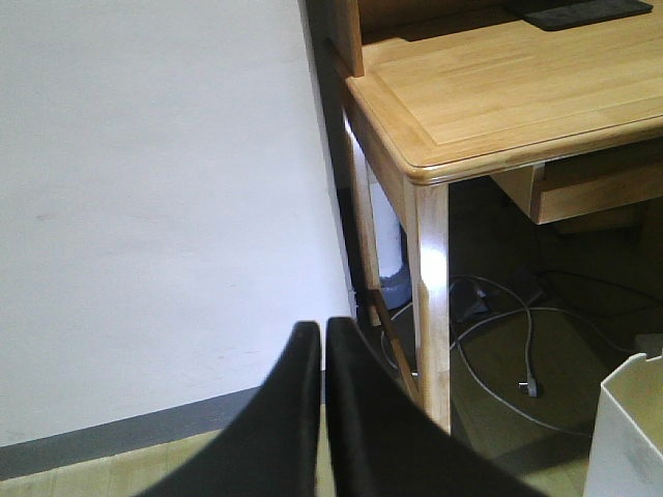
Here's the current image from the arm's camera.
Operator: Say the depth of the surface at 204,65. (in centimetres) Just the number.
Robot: 72.7
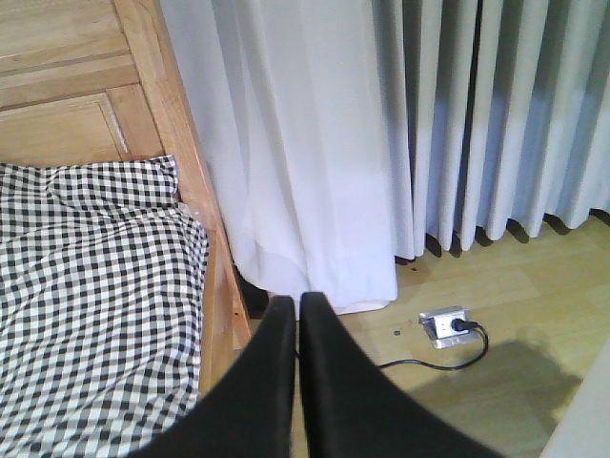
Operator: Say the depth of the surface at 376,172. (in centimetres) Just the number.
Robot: 110.2
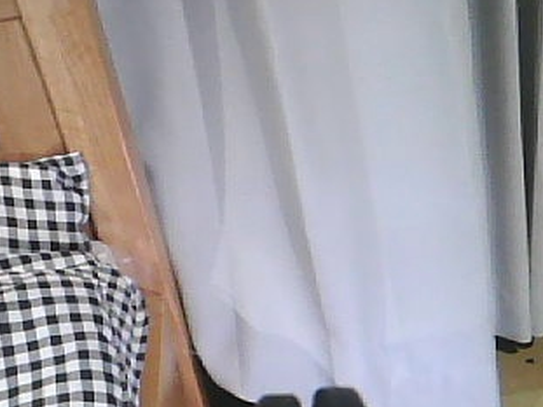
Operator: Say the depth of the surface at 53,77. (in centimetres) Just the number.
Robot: 88.6
